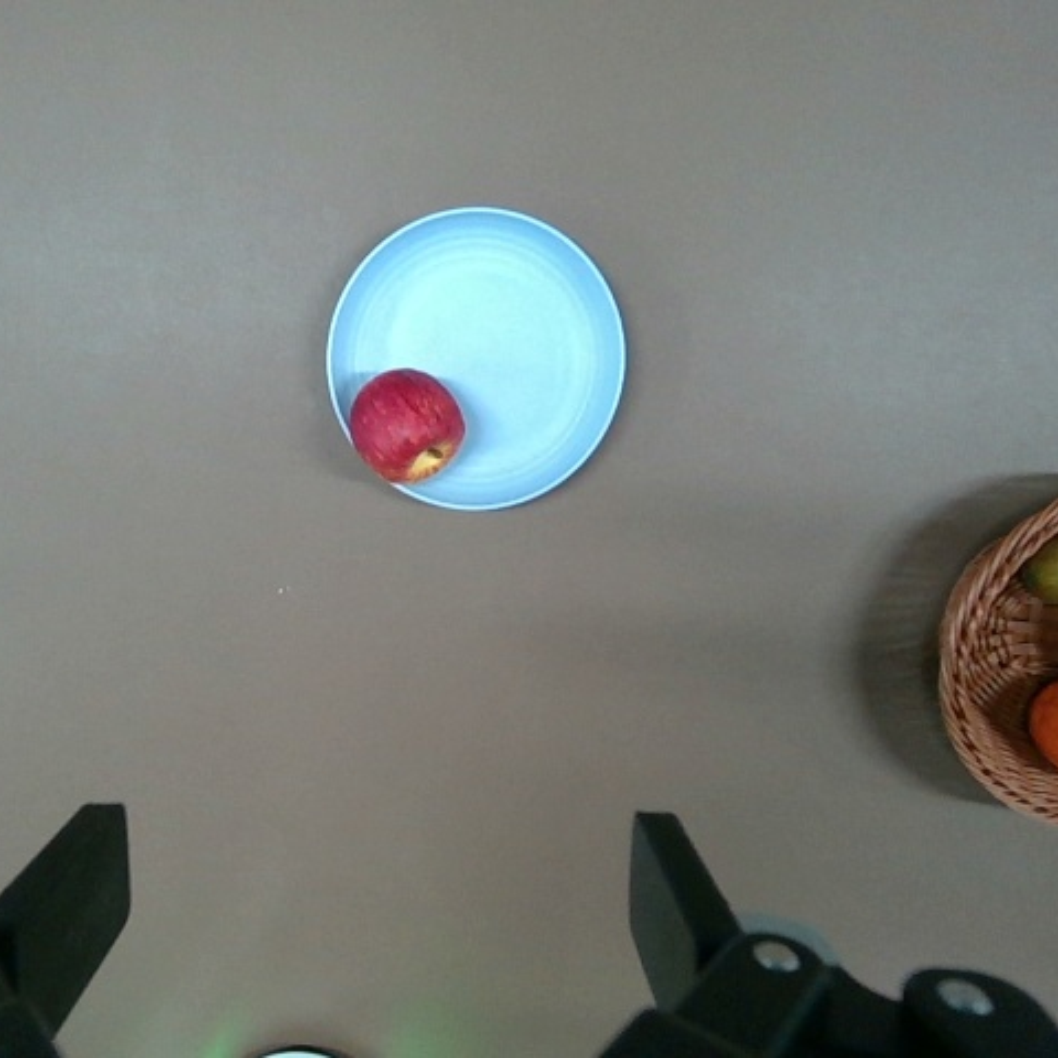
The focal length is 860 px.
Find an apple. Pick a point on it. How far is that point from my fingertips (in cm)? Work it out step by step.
Where the fingertips would meet: pixel (380, 861), depth: about 16.4 cm
Apple: pixel (406, 426), depth: about 53.6 cm
Forward = object depth - fingertip depth = 53.6 - 16.4 = 37.2 cm
Right of the fingertips: about -0.7 cm
Down from the fingertips: about -13.2 cm
Straight-line distance = sqrt(forward^2 + right^2 + down^2) = sqrt(37.2^2 + (-0.7)^2 + (-13.2)^2) = 39.5 cm
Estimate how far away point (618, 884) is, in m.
0.666
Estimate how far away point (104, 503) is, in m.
0.625
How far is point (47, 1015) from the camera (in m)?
0.124
